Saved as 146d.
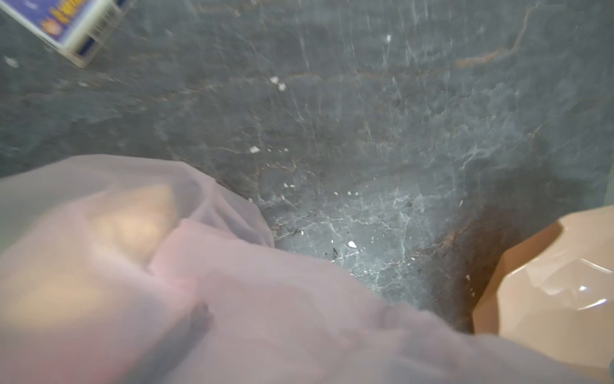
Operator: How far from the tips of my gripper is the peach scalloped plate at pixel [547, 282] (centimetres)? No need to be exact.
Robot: Approximately 37 cm.
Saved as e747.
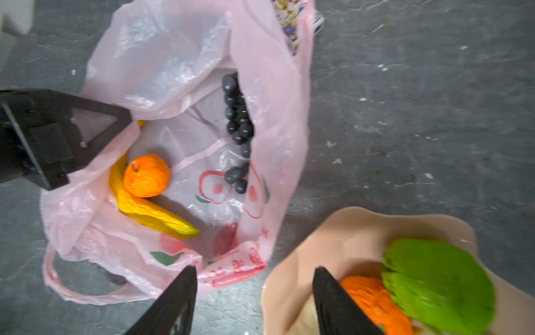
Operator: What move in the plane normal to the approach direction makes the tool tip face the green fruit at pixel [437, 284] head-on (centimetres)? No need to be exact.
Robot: 14 cm right / 5 cm down.
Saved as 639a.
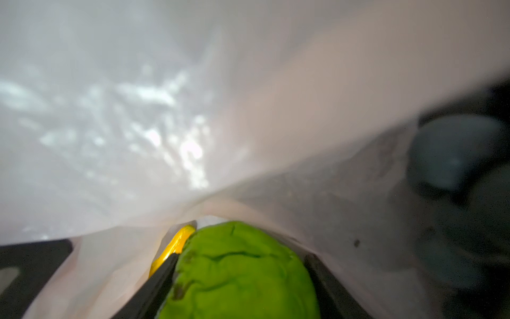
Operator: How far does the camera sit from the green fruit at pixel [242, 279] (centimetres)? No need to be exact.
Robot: Approximately 7 cm.
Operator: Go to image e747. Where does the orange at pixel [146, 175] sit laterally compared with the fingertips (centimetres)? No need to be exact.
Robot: 14 cm left.
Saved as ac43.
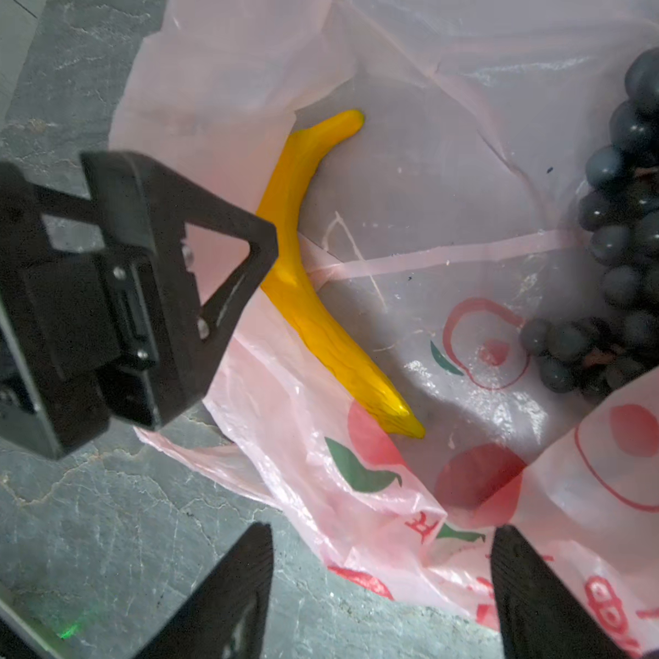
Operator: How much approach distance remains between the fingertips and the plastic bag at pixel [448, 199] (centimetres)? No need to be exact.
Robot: Approximately 16 cm.
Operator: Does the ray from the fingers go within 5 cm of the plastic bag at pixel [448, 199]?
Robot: No.
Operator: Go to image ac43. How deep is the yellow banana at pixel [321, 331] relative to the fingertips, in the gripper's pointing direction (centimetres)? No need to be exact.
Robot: Approximately 12 cm.
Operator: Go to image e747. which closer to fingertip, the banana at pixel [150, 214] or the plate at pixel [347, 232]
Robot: The plate.
